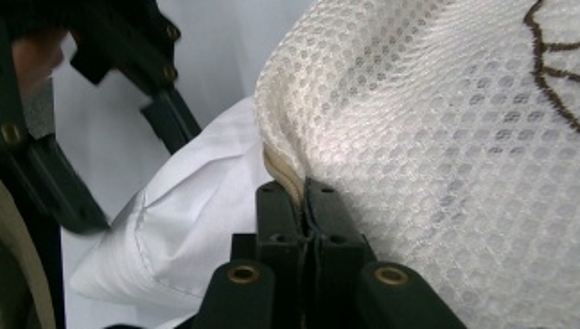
1. What's the camera's distance to the surface at x=20, y=218 (inches)? Just the number.
13.0
2. What's the camera's distance to the surface at x=322, y=132 (inches)? Just the number.
6.1
3. What's the camera's distance to the surface at x=47, y=44 (inches)? Just the number.
6.6
4. What's the camera's distance to the surface at x=121, y=313 (inches)? Just the number.
7.7
5. What's the camera's distance to the surface at x=392, y=71 (inches)? Just the number.
6.7
6. What's the camera's distance to the surface at x=76, y=160 (inches)? Just the number.
9.6
7. Please report the distance between the lens and the surface at x=200, y=279. I need it in inches. Just the number.
5.4
